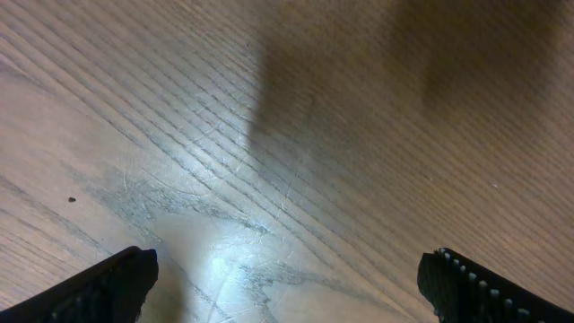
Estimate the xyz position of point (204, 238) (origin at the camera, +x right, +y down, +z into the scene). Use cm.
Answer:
(-5.2, 4.7, 17.9)

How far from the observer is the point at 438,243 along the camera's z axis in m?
0.17

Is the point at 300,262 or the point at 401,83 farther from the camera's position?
the point at 300,262

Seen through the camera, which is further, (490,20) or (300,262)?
(300,262)

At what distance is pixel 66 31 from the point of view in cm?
14.6

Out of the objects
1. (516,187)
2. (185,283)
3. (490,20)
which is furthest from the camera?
(185,283)

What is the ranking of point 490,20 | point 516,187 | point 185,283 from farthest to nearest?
point 185,283 > point 516,187 > point 490,20

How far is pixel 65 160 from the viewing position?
16.7cm

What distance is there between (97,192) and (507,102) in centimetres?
23.3

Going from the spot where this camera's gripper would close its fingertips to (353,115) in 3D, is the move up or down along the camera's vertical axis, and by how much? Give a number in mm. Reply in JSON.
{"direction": "up", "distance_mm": 58}

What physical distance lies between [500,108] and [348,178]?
0.09 meters

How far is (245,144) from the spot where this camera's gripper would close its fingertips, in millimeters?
82

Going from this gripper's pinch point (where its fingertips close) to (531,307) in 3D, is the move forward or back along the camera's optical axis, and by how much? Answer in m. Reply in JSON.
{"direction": "back", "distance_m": 0.036}

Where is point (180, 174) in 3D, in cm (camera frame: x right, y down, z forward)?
(-6.2, 0.7, 16.7)

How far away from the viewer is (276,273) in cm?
18.5

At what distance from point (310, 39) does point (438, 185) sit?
10.6 cm

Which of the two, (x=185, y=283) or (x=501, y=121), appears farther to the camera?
(x=185, y=283)

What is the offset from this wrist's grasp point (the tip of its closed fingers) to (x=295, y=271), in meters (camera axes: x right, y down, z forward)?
(0.005, 0.035, 0.089)

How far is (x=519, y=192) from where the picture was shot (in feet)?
0.54

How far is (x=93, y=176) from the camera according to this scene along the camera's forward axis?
16.9cm

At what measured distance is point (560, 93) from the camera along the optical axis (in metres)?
0.15

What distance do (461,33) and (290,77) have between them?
0.09 meters

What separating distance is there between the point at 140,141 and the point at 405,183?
15.1cm

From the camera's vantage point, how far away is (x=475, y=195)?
0.17 metres

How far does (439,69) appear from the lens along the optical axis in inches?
5.73

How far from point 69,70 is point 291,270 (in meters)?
0.17

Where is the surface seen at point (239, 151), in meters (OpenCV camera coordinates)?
(-0.028, -0.006, 0.162)
